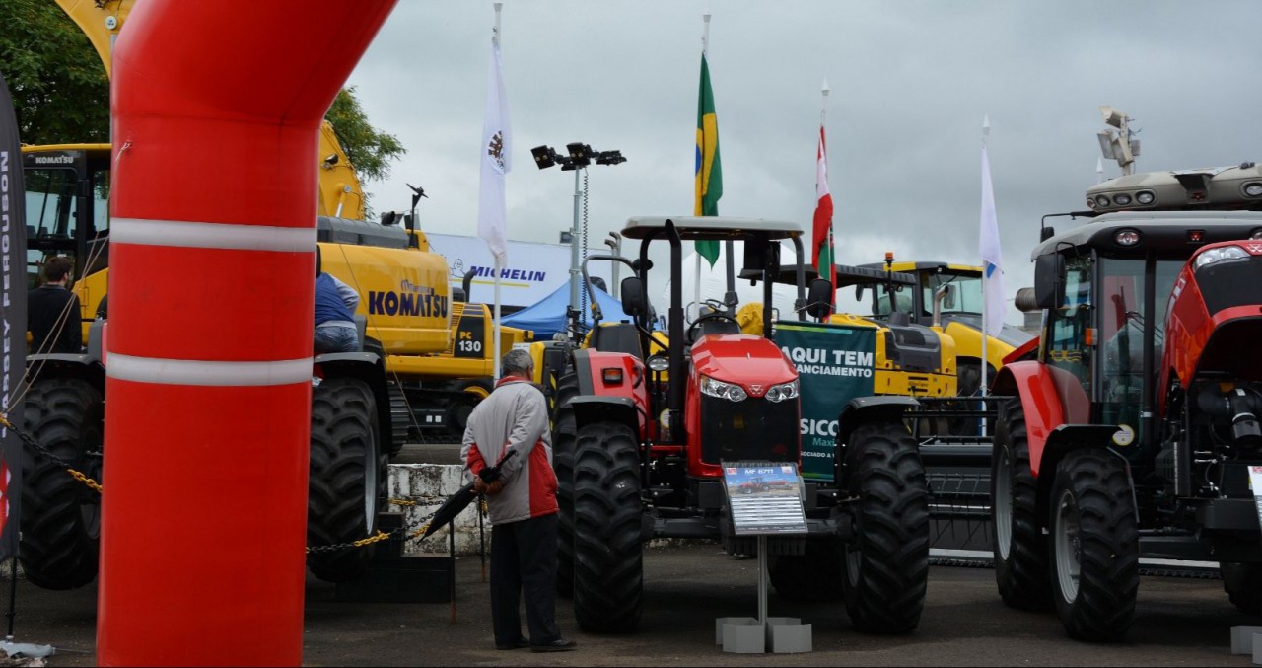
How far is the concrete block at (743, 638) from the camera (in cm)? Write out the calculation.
Edge pixels: (722, 636), (766, 636)
Physical size ~ 23.8 cm
Size in pixels = 766 - 722 = 44 px
Focal length ~ 1560 px
Distance = focal length * physical size / size in pixels = 1560 * 23.8 / 44 = 843.8 cm
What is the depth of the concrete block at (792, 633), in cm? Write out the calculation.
Edge pixels: (767, 635), (812, 635)
Physical size ~ 24.3 cm
Size in pixels = 812 - 767 = 45 px
Distance = focal length * physical size / size in pixels = 1560 * 24.3 / 45 = 842.4 cm
